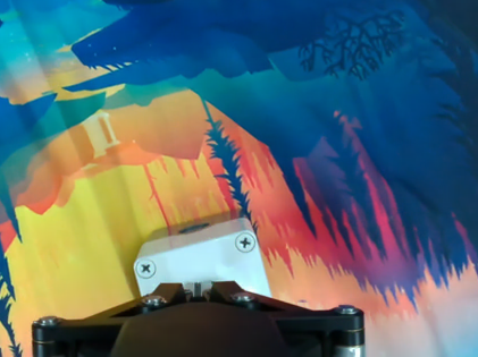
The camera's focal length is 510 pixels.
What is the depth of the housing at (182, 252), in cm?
31.6
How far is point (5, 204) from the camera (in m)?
0.380
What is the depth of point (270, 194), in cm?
38.0
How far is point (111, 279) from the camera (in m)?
0.382
